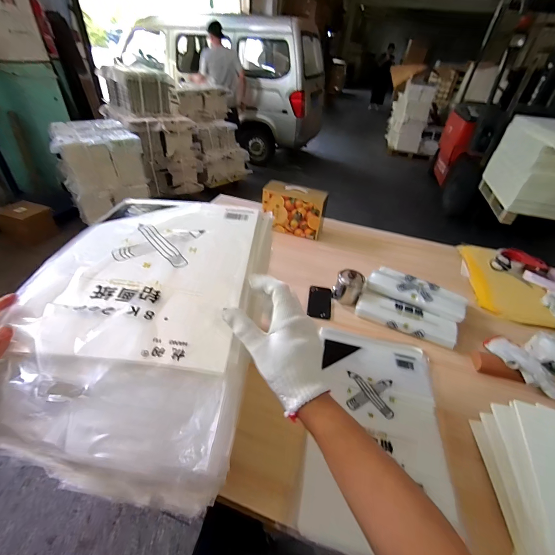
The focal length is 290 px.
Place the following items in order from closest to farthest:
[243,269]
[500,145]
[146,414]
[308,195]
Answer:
[146,414]
[243,269]
[308,195]
[500,145]

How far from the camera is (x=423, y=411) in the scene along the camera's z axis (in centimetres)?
66.9

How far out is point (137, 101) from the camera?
2204 mm

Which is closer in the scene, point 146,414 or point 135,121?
point 146,414

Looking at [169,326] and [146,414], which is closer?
[146,414]

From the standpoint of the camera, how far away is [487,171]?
2.27 metres

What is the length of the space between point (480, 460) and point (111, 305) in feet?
2.57

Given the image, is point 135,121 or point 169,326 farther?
point 135,121

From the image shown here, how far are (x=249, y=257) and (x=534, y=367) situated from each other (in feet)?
2.66

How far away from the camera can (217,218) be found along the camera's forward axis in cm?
53.2

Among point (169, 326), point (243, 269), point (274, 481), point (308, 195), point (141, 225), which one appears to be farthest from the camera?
point (308, 195)

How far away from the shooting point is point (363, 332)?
882 mm

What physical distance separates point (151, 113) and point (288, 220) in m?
1.86

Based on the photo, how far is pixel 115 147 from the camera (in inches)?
72.10

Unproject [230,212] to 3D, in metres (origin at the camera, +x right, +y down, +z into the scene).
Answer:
(-0.092, -0.126, 0.556)

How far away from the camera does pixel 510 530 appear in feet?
1.68

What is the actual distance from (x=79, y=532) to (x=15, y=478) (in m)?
0.35

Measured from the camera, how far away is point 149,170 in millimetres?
2414

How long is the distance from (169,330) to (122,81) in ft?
8.71

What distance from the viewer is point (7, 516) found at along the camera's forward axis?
3.472 feet

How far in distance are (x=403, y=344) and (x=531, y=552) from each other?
17.65 inches

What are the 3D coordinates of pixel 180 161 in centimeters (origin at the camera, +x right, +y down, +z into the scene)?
(-84.9, -101.7, 251.4)

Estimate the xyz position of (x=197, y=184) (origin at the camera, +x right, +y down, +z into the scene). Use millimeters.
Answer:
(-759, -885, 2724)
